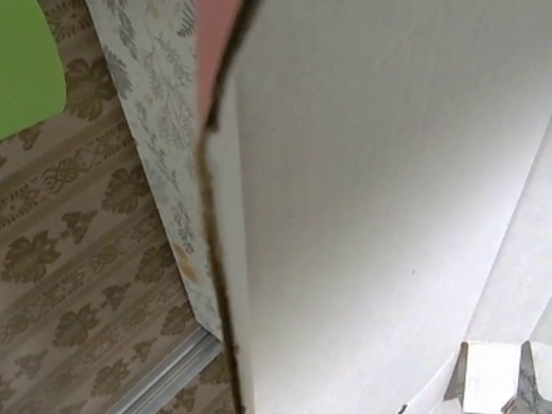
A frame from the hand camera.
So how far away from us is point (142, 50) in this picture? I'd say 477 mm.
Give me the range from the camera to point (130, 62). Looks like 505 mm.
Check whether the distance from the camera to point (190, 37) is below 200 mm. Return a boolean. false
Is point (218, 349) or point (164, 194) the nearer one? Point (164, 194) is closer.
